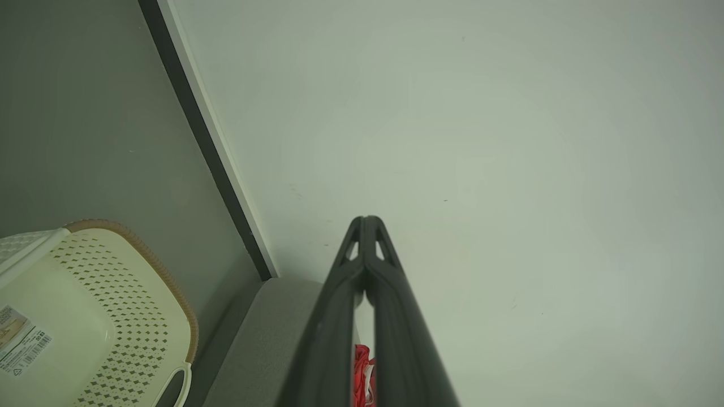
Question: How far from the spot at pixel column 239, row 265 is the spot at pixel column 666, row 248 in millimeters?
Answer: 1087 mm

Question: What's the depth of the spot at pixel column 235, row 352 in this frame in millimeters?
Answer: 596 mm

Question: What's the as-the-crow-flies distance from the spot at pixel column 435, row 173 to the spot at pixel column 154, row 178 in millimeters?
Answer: 580 mm

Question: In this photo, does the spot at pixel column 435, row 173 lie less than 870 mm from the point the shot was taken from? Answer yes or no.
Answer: yes

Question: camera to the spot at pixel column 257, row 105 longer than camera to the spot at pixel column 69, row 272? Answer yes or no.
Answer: yes

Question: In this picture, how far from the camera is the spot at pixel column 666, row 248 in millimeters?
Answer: 595 mm

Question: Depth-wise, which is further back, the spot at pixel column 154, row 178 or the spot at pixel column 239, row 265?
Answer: the spot at pixel column 239, row 265

